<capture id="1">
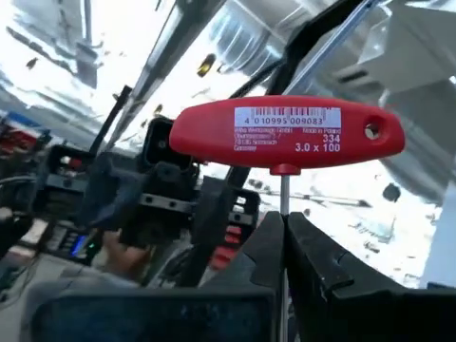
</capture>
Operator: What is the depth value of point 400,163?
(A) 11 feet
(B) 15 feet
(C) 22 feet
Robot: A
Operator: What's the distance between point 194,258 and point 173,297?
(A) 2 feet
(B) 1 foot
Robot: A
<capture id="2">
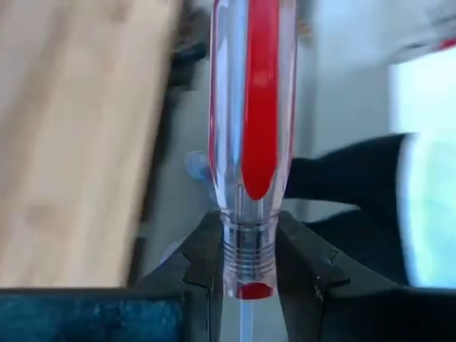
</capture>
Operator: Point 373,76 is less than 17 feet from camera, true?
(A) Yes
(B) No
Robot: A
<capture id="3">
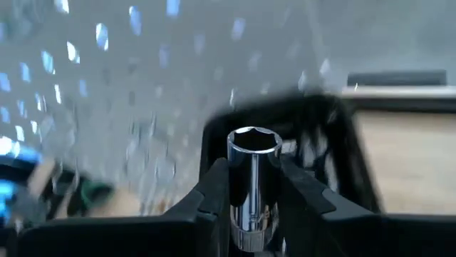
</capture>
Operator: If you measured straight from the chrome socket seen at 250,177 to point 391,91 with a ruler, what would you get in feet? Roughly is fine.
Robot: 1 foot
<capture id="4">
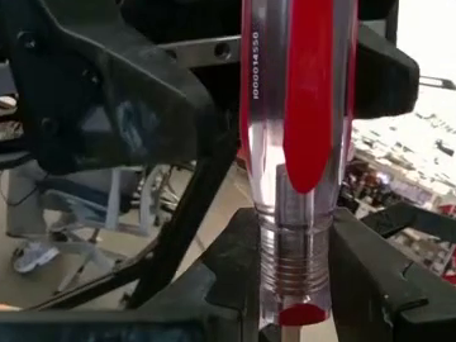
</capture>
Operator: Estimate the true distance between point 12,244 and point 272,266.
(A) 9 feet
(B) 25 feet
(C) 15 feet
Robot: A
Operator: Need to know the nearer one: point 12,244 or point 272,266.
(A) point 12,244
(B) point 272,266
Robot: B
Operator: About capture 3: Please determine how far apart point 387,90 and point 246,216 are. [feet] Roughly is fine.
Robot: 1 foot
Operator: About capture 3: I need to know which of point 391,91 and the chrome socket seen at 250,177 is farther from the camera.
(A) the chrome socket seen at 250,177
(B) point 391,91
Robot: B
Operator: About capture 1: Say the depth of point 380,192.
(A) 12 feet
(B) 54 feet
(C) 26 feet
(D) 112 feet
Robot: A
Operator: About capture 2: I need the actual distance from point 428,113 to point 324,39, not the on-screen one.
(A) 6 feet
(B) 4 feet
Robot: B
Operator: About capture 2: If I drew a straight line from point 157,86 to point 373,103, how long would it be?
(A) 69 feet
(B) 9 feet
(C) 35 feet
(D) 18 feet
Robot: B
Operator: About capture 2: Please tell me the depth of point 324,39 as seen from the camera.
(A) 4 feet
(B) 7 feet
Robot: B
